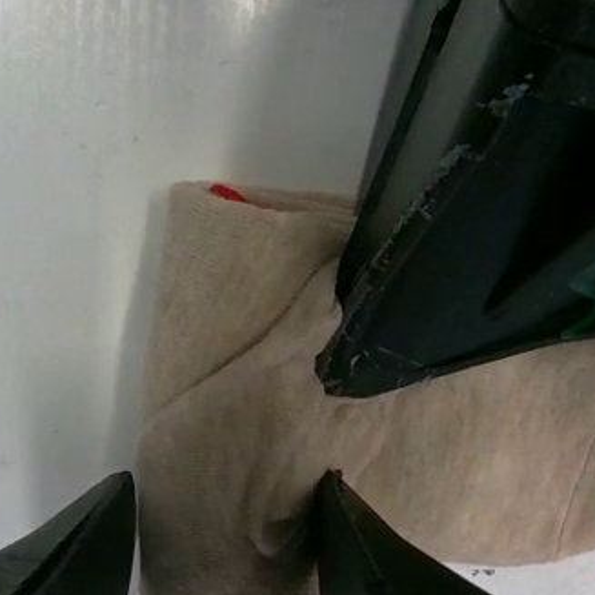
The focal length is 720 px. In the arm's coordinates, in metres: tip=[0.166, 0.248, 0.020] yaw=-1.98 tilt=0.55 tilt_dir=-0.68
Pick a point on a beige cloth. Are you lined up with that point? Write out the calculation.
Beige cloth: at (550, 452)
Going straight down, the gripper lands at: (222, 490)
Offset right in the picture ≈ 0.075 m
Offset up in the picture ≈ 0.002 m
Picture right, in the arm's axes = (cos(yaw), sin(yaw)) = (cos(-1.98), sin(-1.98)) = (-0.398, -0.917)
Picture up, in the arm's axes = (-sin(yaw), cos(yaw)) = (0.917, -0.398)
Move = offset right × picture right + offset up × picture up = 0.075 × (-0.398, -0.917) + 0.002 × (0.917, -0.398) = (-0.028, -0.070) m
Goal = tip + move = (0.166, 0.248) + (-0.028, -0.070) = (0.138, 0.178) m
Length of the move = √((-0.028)² + (-0.070)²) = 0.075 m
Lined up (within 0.02 m)? 0.075 ≥ 0.02, so no
